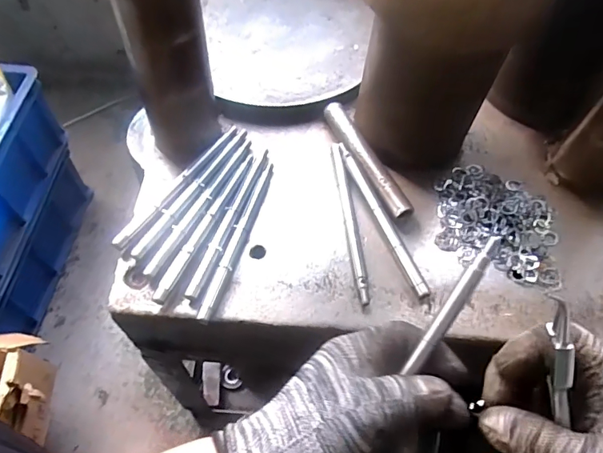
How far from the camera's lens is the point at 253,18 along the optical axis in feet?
1.787

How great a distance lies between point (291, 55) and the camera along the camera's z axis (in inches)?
20.41

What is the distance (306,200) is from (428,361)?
0.196 metres

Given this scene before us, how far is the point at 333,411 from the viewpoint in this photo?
0.850ft

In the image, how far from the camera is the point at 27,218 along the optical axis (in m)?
0.750

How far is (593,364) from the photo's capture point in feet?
0.835

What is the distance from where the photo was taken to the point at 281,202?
445mm

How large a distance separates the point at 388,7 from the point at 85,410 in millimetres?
733

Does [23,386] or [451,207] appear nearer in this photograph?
[451,207]

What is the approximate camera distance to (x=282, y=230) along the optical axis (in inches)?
16.94

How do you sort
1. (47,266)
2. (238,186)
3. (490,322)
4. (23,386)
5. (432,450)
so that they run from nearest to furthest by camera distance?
(490,322)
(238,186)
(23,386)
(432,450)
(47,266)

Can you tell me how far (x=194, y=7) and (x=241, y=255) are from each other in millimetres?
198

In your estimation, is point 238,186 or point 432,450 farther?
point 432,450

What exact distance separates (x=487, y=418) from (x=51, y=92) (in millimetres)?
1149

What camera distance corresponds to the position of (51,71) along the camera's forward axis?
3.548 feet

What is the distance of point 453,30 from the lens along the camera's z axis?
32.5cm

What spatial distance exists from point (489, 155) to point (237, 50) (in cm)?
28.7

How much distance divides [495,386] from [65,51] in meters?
1.143

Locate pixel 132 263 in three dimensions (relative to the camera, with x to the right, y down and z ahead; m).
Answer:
(-0.145, 0.032, 0.409)

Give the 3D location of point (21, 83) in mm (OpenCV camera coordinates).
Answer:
(-416, -212, 708)

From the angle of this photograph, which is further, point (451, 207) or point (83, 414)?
point (83, 414)

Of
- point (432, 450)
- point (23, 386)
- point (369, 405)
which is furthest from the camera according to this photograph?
point (432, 450)

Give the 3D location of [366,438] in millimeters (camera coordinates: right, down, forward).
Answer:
(35, 115, 260)
